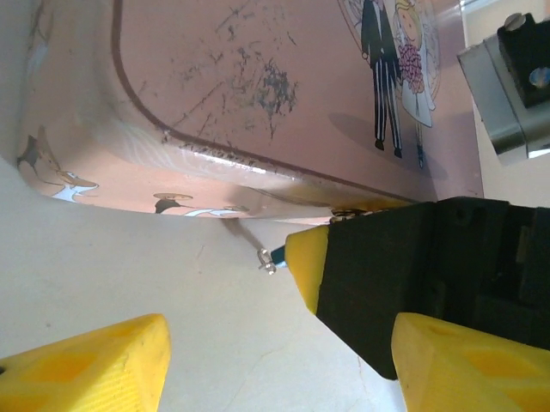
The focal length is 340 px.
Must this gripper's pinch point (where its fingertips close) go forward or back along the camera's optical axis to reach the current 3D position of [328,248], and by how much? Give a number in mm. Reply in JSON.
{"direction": "forward", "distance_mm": 33}

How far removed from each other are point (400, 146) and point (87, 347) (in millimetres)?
131

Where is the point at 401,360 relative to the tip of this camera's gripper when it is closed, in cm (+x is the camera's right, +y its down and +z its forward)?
(3.1, 0.6, -0.6)

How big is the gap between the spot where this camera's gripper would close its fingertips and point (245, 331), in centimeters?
9.6

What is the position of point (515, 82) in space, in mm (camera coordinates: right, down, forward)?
(77, -39, 107)

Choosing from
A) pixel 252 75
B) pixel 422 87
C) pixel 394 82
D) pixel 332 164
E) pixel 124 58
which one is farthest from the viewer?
pixel 422 87

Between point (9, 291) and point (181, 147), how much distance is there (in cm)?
9.1

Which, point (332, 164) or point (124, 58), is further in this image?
point (332, 164)

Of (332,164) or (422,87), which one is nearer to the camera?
(332,164)

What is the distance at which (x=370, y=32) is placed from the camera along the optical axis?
136 mm

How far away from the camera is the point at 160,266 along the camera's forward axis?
0.15 m

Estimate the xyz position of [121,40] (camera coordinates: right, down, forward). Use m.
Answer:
(-0.028, -0.030, 0.061)

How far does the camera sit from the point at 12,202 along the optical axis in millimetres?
115

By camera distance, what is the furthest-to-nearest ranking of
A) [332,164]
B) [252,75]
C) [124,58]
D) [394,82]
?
1. [394,82]
2. [332,164]
3. [252,75]
4. [124,58]

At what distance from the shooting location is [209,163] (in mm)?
77

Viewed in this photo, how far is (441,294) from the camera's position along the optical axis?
0.305ft

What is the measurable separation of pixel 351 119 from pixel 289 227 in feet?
0.36

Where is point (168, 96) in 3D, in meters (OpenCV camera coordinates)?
(-0.021, -0.022, 0.067)

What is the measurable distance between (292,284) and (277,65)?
0.493ft

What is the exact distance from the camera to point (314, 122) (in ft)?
0.33

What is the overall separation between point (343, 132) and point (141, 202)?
0.08 meters

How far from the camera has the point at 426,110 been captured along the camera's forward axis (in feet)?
0.57

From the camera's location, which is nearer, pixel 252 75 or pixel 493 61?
pixel 252 75

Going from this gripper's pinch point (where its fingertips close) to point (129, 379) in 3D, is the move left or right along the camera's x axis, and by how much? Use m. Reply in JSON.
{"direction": "left", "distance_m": 0.032}

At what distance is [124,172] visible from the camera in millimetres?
85

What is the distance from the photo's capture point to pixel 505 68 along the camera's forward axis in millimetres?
110

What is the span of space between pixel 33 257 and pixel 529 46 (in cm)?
17.6
